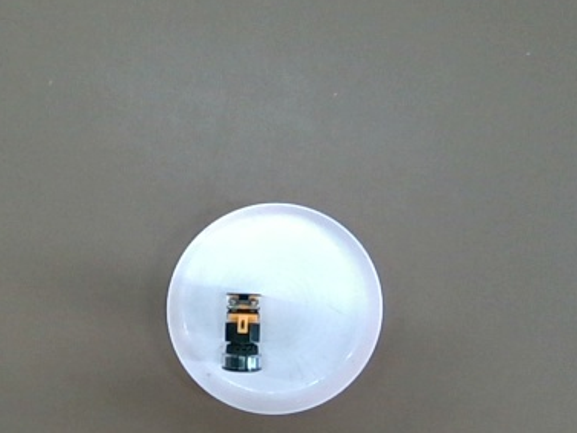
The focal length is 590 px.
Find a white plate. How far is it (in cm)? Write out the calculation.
Position in the image: (288, 254)
Endpoints: (167, 309), (381, 309)
Size in pixels = 381 - 167 = 214 px
Real size ≈ 18.6 cm
Distance = focal length * real size / size in pixels = 590 * 18.6 / 214 = 51.3 cm
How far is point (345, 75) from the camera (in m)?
0.495
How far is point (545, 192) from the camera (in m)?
0.503
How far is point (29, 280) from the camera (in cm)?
53.4
